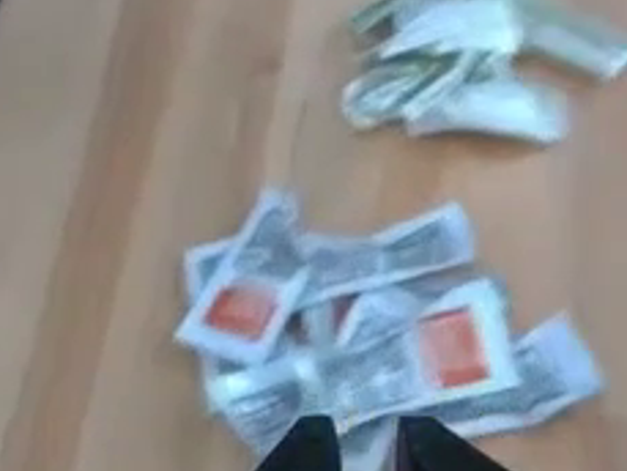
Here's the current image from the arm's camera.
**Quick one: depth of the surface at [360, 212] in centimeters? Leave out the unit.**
29.9

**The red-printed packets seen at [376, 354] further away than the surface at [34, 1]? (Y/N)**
N

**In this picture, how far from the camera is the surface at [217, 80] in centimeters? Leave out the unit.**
34.9

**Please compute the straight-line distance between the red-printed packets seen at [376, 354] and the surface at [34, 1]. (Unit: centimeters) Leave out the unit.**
24.9

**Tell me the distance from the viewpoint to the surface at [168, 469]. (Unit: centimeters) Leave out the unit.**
26.0

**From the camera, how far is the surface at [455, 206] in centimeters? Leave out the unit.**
27.6

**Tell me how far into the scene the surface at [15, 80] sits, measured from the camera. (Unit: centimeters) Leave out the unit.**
37.6

